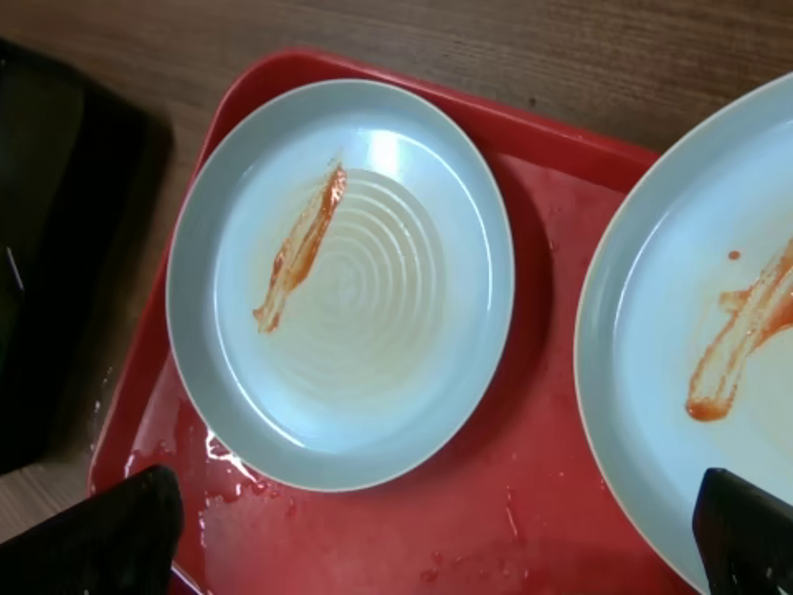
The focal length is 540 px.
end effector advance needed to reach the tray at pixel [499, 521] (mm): 92
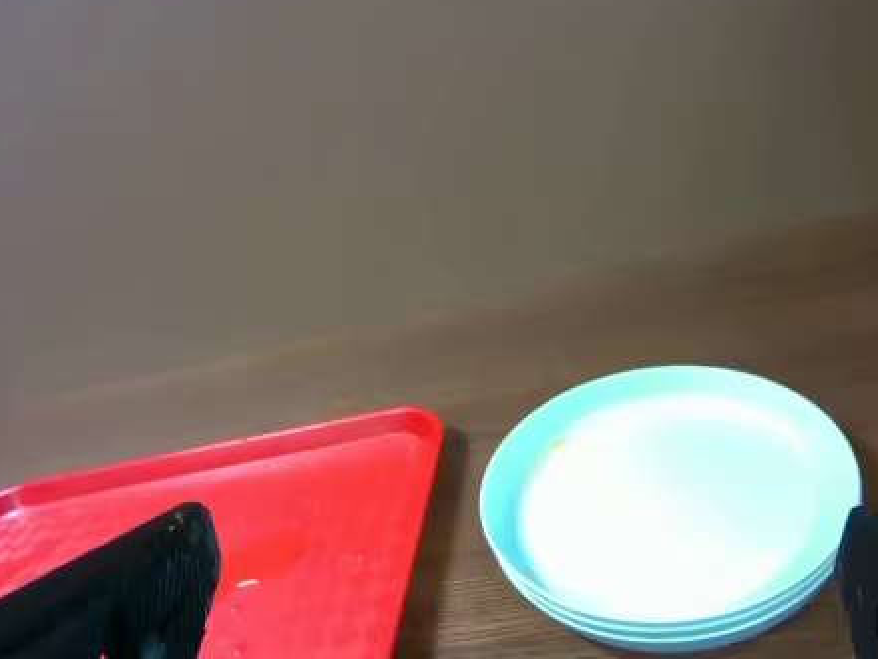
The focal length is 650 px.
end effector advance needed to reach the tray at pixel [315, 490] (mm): 262
